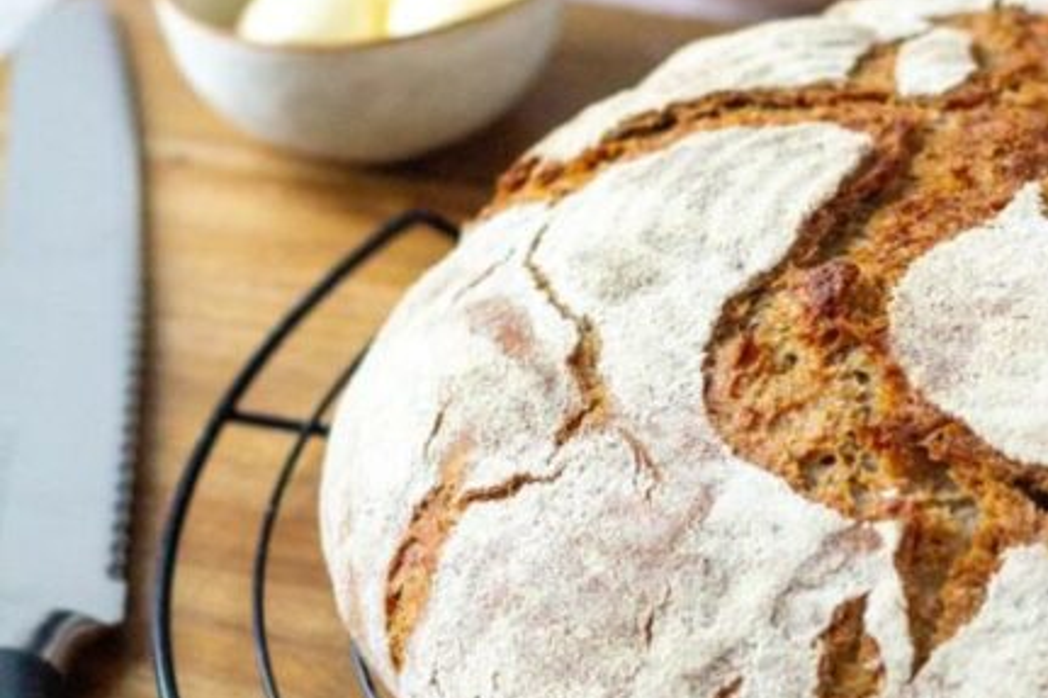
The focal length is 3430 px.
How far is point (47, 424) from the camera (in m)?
0.756
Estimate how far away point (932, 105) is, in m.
0.711
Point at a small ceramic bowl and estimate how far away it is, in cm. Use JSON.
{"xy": [380, 69], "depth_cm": 81.0}
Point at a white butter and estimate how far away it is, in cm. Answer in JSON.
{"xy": [312, 8], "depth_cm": 82.7}
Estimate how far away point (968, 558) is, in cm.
63.6
